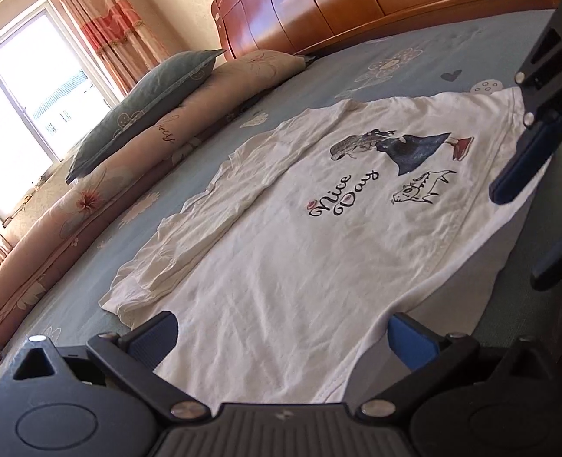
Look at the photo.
Depth check: which is nearer the camera, the white T-shirt @ column 296, row 241 or the grey-blue pillow @ column 142, row 106? Format: JSON
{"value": "white T-shirt"}
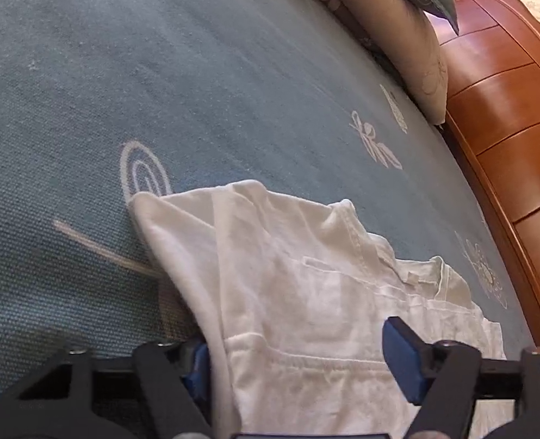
Depth check: which is nearer the camera, the blue bedspread @ column 42, row 79 or pixel column 377, row 22? Format: JSON
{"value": "blue bedspread @ column 42, row 79"}
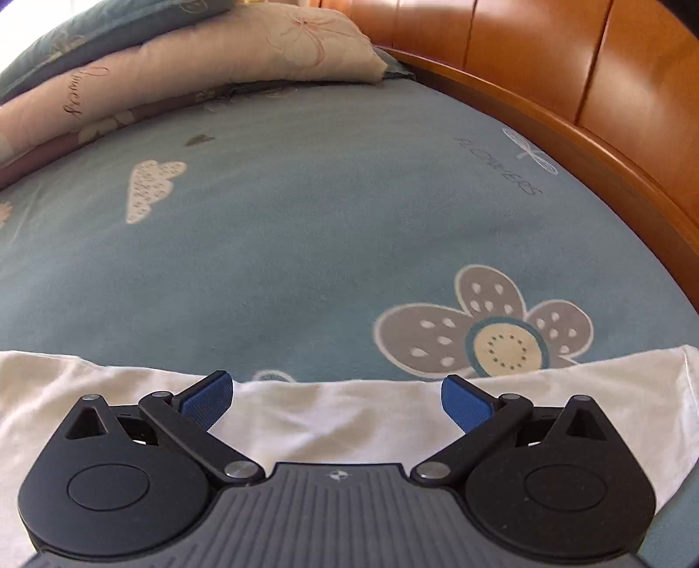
Depth check: which is nearer the camera, the white sleeve @ column 350, row 419 or the sheet @ column 306, row 240? Format: JSON
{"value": "white sleeve"}
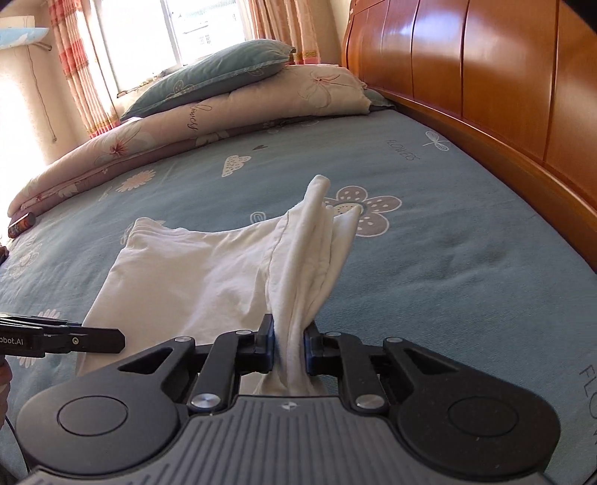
Depth check: which is nearer the camera, pixel column 417, row 315 or pixel column 471, row 85? Format: JSON
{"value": "pixel column 417, row 315"}
